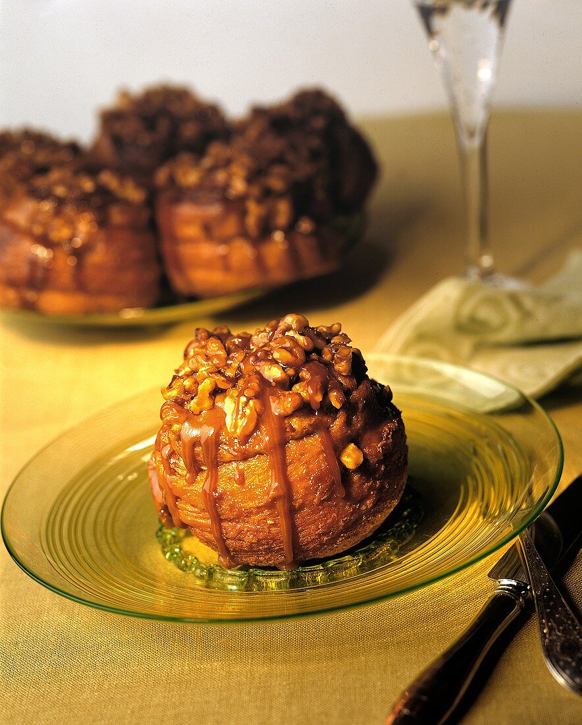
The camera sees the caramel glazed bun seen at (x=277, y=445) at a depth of 52.1 cm.
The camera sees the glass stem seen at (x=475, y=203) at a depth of 79.1 cm.
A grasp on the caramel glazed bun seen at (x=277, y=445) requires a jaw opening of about 9.5 cm.
